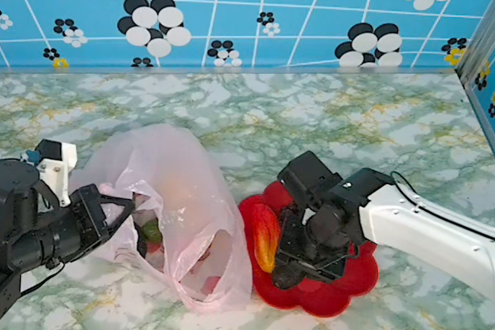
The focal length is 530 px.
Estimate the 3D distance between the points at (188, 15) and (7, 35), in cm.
40.9
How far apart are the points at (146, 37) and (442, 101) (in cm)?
67.2
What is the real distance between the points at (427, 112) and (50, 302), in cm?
85.9
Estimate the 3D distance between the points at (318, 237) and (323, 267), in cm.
7.3
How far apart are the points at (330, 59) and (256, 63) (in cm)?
17.3
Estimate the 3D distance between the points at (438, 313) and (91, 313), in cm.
57.3
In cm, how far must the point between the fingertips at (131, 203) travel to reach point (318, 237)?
26.1
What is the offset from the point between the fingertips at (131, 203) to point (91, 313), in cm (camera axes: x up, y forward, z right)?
-21.0, 17.1, -8.3
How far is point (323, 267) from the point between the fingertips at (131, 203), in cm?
30.1
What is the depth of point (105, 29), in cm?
119.2
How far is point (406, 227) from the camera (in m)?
0.569
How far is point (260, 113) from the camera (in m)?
1.151
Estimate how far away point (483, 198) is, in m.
1.016
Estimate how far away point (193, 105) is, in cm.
116.8
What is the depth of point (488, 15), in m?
1.137
